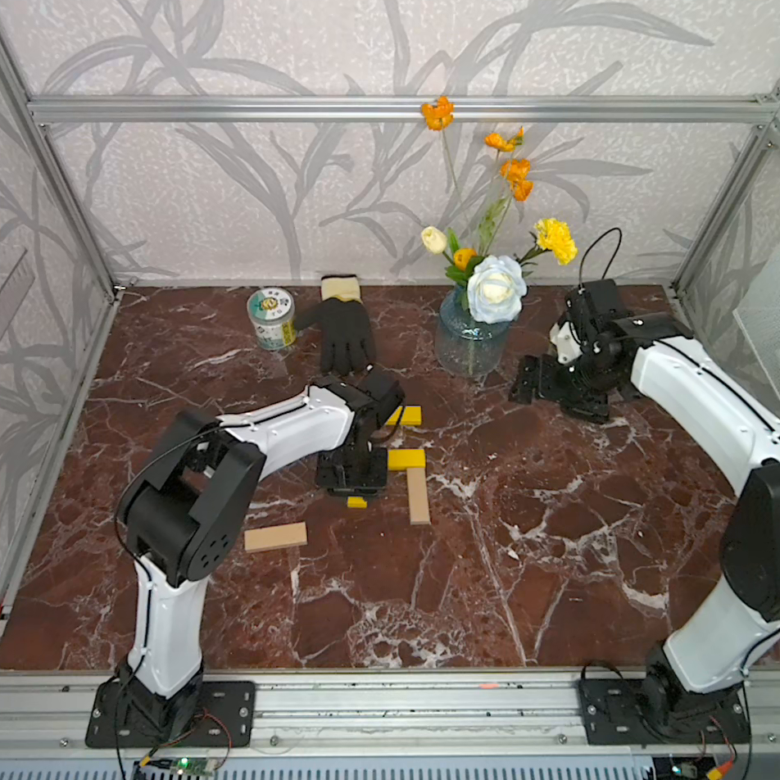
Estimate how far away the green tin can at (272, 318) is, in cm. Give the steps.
Endpoints: (266, 286), (277, 351)
Real span: about 12.1 cm
Span in the image = sqrt((277 - 266)^2 + (351 - 286)^2) = 66 px
Focal length: about 600 px
Depth = focal length * real span / span in the image = 600 * 12.1 / 66 = 110.0 cm
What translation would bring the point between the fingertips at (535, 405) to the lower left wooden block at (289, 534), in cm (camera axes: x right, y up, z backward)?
-36.6, -19.2, 0.4
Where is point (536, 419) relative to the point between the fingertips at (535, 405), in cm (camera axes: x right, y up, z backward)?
3.9, -4.0, -13.8
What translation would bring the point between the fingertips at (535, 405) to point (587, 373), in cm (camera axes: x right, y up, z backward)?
2.2, 5.7, 15.6
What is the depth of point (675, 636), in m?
0.651
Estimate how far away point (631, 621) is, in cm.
83.1
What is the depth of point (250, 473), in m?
0.511
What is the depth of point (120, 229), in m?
1.164
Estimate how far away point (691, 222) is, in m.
1.169
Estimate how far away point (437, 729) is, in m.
0.741
